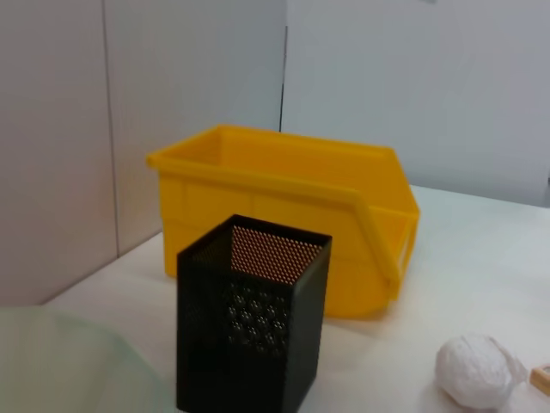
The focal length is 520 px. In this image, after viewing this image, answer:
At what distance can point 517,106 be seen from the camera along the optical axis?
0.725 meters

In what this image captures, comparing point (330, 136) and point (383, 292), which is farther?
point (330, 136)

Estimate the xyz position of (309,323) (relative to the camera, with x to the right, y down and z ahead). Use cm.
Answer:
(2.4, 6.8, 31.2)

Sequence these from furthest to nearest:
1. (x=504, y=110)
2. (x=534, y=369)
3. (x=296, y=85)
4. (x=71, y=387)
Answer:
(x=296, y=85), (x=504, y=110), (x=534, y=369), (x=71, y=387)

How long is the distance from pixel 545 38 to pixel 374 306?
0.490m

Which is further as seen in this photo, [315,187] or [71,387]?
[315,187]

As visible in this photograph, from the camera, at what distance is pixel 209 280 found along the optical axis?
28.4 centimetres

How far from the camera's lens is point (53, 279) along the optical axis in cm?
44.3

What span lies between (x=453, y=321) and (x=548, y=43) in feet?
1.470

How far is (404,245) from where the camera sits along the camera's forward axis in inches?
17.66

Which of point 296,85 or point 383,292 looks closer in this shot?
point 383,292

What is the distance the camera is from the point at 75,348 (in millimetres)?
317

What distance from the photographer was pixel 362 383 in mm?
365

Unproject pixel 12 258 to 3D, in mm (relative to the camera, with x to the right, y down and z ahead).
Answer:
(-193, 37, 398)

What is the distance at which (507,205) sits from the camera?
0.710m

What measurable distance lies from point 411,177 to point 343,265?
43.5 cm

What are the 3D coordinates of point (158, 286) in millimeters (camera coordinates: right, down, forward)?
(-99, 70, 470)

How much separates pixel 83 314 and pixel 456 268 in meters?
0.357

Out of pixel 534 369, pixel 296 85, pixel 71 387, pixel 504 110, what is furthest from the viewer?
pixel 296 85

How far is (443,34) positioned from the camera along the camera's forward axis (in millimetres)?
724

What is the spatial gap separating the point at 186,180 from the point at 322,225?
0.118m

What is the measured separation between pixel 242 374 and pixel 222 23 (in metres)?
0.440

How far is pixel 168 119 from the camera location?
0.547m
